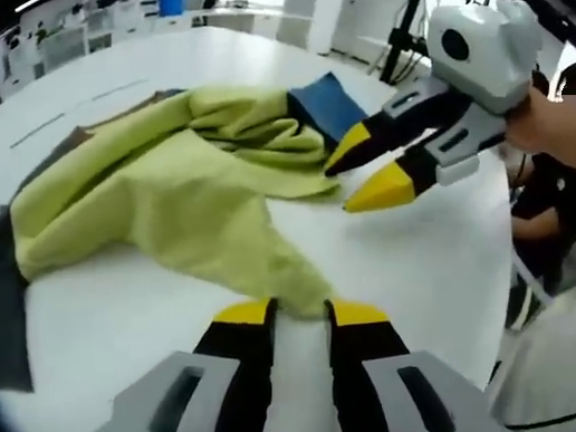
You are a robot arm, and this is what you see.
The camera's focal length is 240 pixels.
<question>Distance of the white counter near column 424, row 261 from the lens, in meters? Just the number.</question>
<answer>0.158</answer>
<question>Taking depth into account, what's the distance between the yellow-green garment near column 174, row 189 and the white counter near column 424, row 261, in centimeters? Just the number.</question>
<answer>17.9</answer>
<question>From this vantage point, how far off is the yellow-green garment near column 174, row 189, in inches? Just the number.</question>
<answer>4.8</answer>
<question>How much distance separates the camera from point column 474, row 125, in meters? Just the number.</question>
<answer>0.114</answer>
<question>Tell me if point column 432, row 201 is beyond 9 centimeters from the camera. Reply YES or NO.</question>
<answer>YES.</answer>
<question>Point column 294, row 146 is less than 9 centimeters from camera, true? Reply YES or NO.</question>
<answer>NO.</answer>
